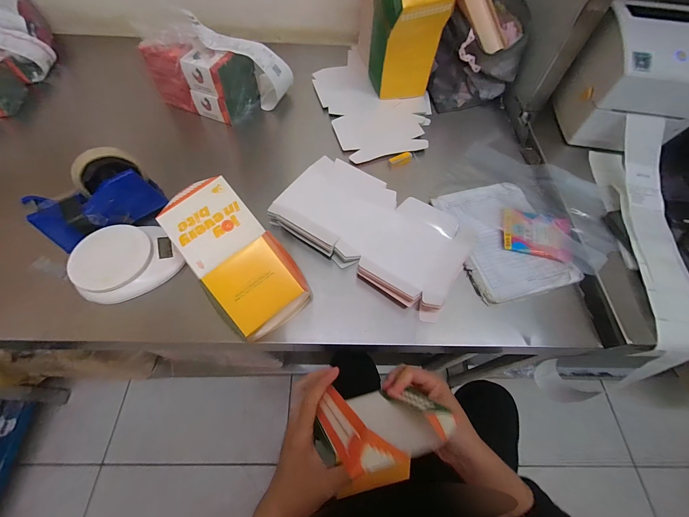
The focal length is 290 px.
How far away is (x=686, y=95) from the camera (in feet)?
1.620

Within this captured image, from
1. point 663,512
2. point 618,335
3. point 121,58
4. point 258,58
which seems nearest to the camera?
point 618,335

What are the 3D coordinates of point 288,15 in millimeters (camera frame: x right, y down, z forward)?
(-143, -624, 749)

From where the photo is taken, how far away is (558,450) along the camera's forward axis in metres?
1.018

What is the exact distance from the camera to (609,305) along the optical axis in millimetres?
427

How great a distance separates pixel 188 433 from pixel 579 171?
1399 millimetres

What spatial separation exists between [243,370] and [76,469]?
2.103 ft

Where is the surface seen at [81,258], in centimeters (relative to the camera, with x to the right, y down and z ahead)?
(-36.5, 0.0, 40.6)

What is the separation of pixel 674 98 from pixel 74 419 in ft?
5.903

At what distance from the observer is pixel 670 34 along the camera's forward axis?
0.518 m

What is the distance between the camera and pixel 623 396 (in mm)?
1032

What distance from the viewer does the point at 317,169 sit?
53.5cm

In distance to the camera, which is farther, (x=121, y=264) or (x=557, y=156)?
(x=557, y=156)

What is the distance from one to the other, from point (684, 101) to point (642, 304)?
0.375m

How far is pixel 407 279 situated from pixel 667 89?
1.921 ft

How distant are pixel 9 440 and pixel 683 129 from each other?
71.88 inches

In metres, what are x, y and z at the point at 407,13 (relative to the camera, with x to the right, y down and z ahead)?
(0.107, -0.415, 0.493)

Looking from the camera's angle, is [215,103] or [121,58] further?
[121,58]

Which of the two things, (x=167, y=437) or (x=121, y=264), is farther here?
(x=167, y=437)

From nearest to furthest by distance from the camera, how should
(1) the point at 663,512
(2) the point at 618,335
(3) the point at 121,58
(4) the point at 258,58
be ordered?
(2) the point at 618,335
(4) the point at 258,58
(3) the point at 121,58
(1) the point at 663,512

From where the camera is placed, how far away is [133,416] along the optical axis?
3.452ft

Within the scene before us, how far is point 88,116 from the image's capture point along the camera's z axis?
2.478 feet

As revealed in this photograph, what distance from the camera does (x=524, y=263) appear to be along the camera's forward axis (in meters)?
0.460
